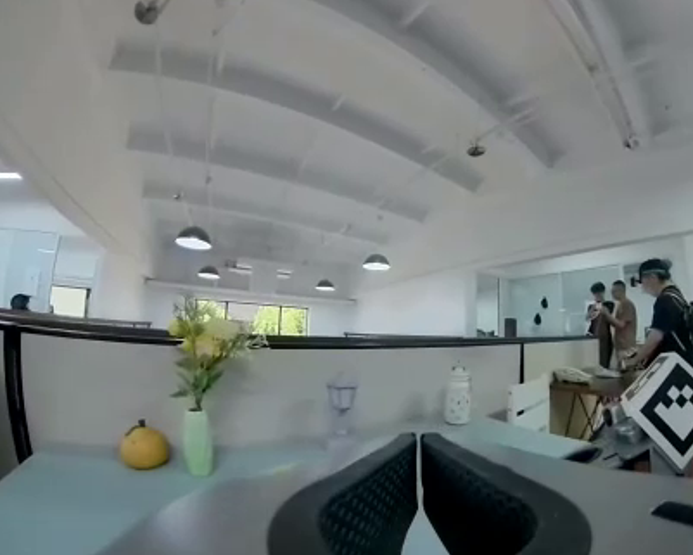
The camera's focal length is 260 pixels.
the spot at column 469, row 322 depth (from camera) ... 4355 millimeters
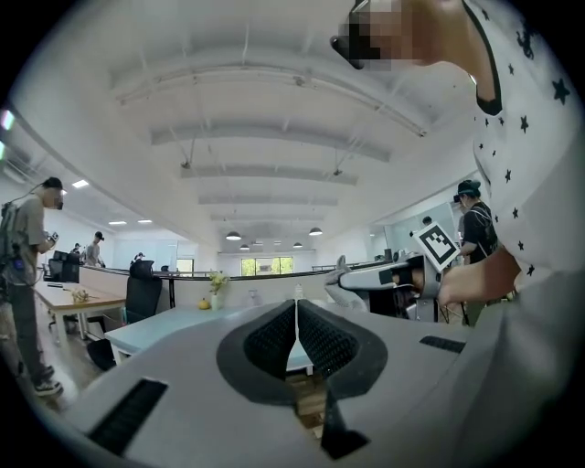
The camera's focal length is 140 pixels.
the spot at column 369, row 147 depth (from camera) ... 2894 millimeters
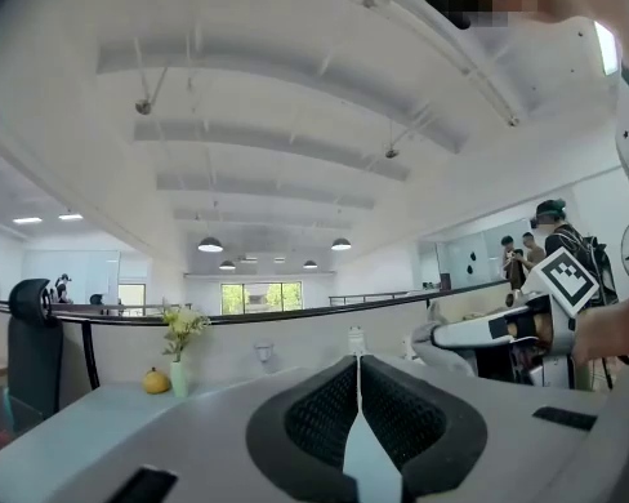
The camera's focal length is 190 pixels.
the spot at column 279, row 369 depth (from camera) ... 767 millimeters
